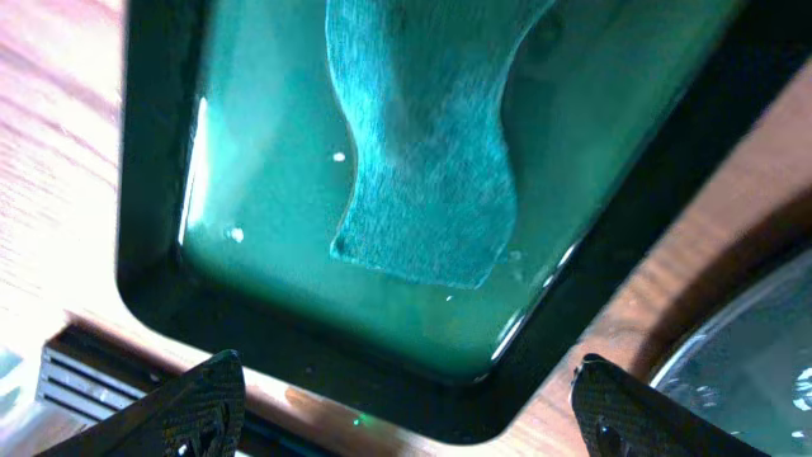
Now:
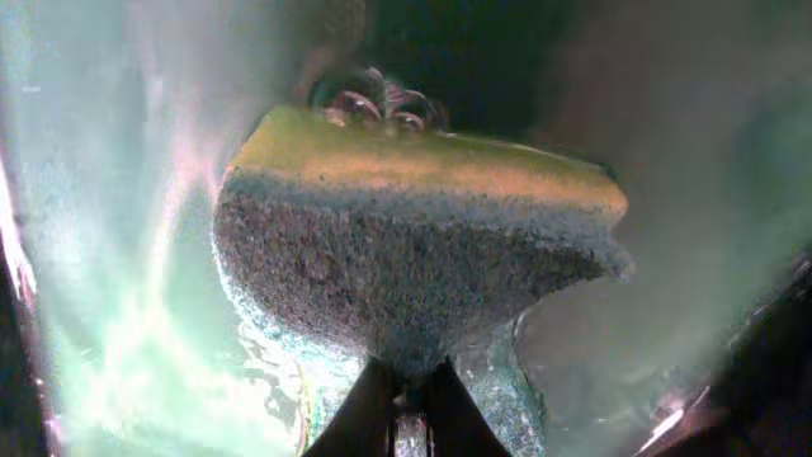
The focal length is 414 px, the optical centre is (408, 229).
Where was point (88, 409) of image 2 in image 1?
[216, 173]
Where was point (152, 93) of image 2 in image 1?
out of view
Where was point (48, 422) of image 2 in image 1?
[188, 182]
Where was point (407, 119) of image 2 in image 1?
out of view
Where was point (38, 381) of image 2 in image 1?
[192, 142]
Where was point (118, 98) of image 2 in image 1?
out of view
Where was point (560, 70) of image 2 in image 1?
out of view
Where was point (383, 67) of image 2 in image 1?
out of view
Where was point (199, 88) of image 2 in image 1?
out of view
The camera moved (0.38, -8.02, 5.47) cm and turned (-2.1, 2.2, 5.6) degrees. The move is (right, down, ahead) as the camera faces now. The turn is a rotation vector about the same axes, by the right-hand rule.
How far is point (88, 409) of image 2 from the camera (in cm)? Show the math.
In image 1: (216, 173)
Lens distortion: small
Corrected for the turn = (216, 173) rotated by (2.1, -2.2, -5.6) degrees = (190, 177)
Parallax in y = 177 - 409 = -232 px
Pixels from centre = 177 - 229 = -52 px
Depth = (focal length * move down - pixels from centre * move ahead) / parallax = (414 * (-8.02) - (-52) * 5.47) / (-232) = (-3320.28 - (-284.44)) / (-232) = -3035.84 / (-232) = 13.1 cm
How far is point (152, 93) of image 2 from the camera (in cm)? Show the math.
In image 1: out of view, so can't triangulate
Estimated depth: about 8.0 cm
